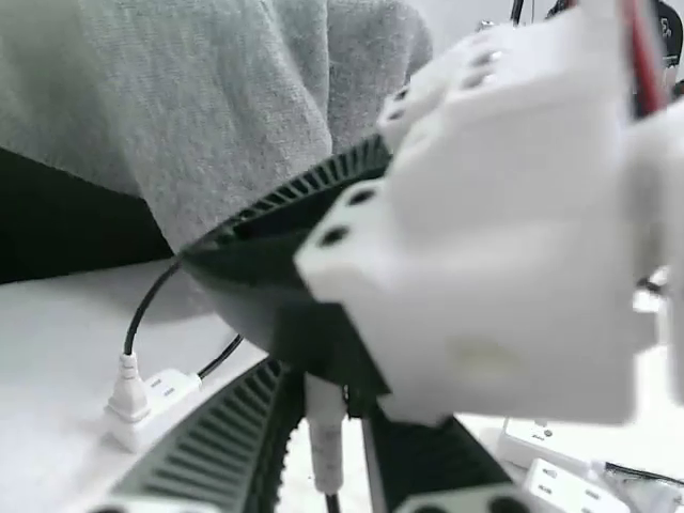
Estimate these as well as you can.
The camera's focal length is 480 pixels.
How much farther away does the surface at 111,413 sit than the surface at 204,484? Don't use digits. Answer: twenty centimetres
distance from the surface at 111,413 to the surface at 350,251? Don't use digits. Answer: twenty-five centimetres
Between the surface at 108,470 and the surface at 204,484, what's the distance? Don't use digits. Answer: twenty-three centimetres
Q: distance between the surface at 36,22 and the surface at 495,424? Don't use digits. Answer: forty centimetres
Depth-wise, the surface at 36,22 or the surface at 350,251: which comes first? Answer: the surface at 350,251
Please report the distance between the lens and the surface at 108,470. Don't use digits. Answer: twenty-seven centimetres
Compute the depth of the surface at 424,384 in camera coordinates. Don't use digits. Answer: nine centimetres
